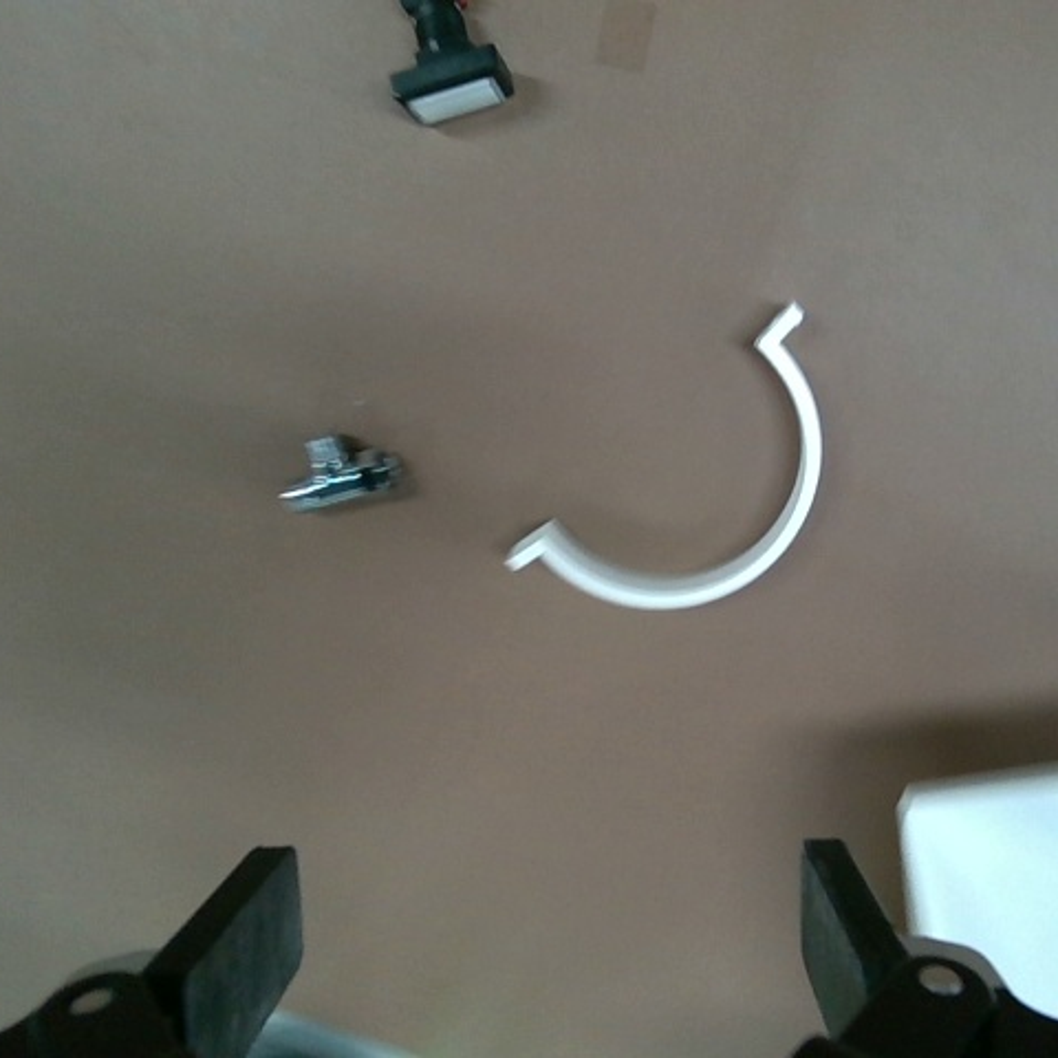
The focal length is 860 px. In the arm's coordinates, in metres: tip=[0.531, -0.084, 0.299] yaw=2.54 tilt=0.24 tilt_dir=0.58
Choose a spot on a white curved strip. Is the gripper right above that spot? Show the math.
White curved strip: at (618, 585)
Going straight down, the gripper lands at: (640, 482)
Error right in the picture: about -0.011 m
Error up in the picture: about -0.053 m
Picture right, in the arm's axes = (cos(yaw), sin(yaw)) = (cos(2.54), sin(2.54)) = (-0.824, 0.566)
Picture up, in the arm's axes = (-sin(yaw), cos(yaw)) = (-0.566, -0.824)
Move = error right * picture right + error up * picture up = -0.011 * (-0.824, 0.566) + (-0.053) * (-0.566, -0.824) = (0.039, 0.037) m
New position = tip + move = (0.531, -0.084) + (0.039, 0.037) = (0.570, -0.047) m
Distance to move = sqrt(0.039^2 + 0.037^2) = 0.054 m
Lined up (within 0.02 m)? 0.054 >= 0.02, so no
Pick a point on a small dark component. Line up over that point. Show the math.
Small dark component: at (349, 472)
Going straight down, the gripper lands at: (640, 482)
Error right in the picture: about -0.152 m
Error up in the picture: about 0.008 m
Picture right, in the arm's axes = (cos(yaw), sin(yaw)) = (cos(2.54), sin(2.54)) = (-0.824, 0.566)
Picture up, in the arm's axes = (-sin(yaw), cos(yaw)) = (-0.566, -0.824)
Move = error right * picture right + error up * picture up = -0.152 * (-0.824, 0.566) + 0.008 * (-0.566, -0.824) = (0.121, -0.093) m
New position = tip + move = (0.531, -0.084) + (0.121, -0.093) = (0.652, -0.177) m
Distance to move = sqrt(0.121^2 + (-0.093)^2) = 0.153 m
Lined up before moving (within 0.02 m)? 0.153 >= 0.02, so no
